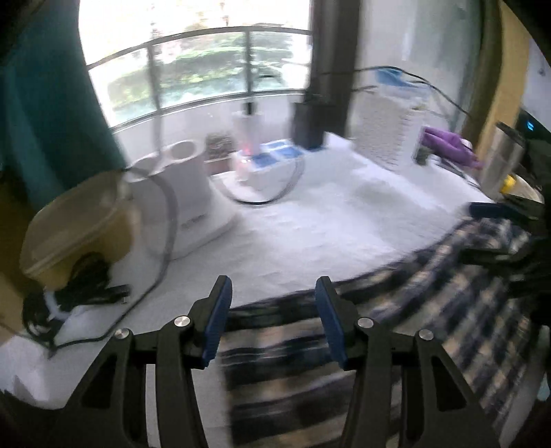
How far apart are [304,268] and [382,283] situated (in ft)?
0.234

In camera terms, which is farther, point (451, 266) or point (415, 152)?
point (415, 152)

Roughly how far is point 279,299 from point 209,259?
0.261 feet

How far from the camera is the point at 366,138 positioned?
1.049 ft

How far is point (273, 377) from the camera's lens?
0.381 feet

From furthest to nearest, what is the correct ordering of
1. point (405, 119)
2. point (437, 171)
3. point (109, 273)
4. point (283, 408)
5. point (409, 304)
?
point (437, 171)
point (405, 119)
point (109, 273)
point (409, 304)
point (283, 408)

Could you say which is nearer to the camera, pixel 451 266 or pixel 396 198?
pixel 451 266

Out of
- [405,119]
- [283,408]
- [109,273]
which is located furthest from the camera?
[405,119]

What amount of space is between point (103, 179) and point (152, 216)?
87 millimetres

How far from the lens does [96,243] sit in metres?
0.154

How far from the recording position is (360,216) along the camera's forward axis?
0.766ft

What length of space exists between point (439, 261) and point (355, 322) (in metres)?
0.164

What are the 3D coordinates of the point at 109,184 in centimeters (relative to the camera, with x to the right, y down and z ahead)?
(-18.3, -4.9, 17.9)

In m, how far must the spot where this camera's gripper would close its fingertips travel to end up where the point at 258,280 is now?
0.051

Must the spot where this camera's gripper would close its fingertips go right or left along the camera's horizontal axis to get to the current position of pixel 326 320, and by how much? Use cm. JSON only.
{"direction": "right", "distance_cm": 2.5}

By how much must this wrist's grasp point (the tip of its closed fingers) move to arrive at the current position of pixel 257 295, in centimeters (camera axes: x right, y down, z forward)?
(-1.4, 2.1, 3.9)

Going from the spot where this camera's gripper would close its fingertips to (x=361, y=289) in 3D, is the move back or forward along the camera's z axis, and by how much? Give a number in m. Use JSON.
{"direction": "forward", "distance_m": 0.025}

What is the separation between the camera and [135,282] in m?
0.167

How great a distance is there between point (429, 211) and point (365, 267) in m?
0.156

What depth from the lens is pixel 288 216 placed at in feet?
0.764

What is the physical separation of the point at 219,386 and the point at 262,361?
0.039m

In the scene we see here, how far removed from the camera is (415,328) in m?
0.127

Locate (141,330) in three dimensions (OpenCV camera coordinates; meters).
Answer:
(-0.111, 0.085, 0.137)

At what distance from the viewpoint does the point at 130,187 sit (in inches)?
6.98

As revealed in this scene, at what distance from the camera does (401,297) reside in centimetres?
14.7

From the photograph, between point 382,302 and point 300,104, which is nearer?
point 382,302

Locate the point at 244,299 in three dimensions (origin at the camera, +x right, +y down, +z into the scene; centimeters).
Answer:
(-2.4, 5.9, 16.6)
